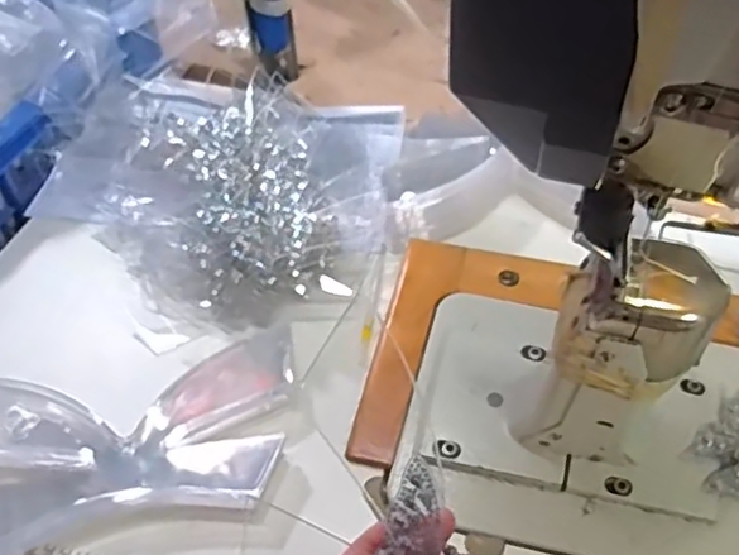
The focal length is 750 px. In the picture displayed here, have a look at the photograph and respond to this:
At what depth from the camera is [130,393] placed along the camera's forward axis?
0.534 meters

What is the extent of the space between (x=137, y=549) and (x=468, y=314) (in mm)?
266

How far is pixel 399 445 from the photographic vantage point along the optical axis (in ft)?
1.622

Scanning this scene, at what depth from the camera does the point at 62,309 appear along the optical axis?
0.585 m

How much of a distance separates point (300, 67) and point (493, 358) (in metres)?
0.431

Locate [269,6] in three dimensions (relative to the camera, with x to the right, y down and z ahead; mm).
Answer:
(-87, -246, 718)

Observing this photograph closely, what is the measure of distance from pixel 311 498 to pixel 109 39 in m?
0.456

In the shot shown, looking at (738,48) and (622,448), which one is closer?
(738,48)

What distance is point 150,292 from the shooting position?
0.595 metres

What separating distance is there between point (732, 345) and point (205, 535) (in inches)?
15.11

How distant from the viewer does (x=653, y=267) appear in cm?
35.3

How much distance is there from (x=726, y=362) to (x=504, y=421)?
0.173 m

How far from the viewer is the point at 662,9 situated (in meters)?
0.202

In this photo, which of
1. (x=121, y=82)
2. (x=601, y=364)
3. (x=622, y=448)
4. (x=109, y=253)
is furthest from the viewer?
(x=121, y=82)

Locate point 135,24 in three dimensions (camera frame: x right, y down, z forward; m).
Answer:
(-0.204, -0.225, 0.717)

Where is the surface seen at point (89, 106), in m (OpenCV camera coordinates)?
(-0.247, -0.151, 0.722)

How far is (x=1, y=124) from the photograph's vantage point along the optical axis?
65.6cm

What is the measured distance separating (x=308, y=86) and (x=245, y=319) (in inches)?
12.44

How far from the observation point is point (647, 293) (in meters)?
0.343

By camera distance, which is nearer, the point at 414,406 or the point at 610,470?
the point at 610,470

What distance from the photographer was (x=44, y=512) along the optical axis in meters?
0.471

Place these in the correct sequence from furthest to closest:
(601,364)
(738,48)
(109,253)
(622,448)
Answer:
(109,253) → (622,448) → (601,364) → (738,48)
